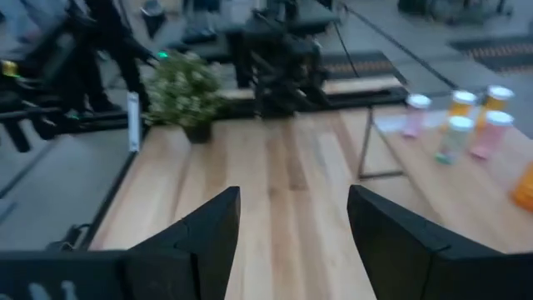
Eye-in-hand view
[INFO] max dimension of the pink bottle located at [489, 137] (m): 0.066
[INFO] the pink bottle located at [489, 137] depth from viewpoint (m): 0.349
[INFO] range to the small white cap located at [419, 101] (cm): 37.8
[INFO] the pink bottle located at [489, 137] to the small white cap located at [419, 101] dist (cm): 9.7
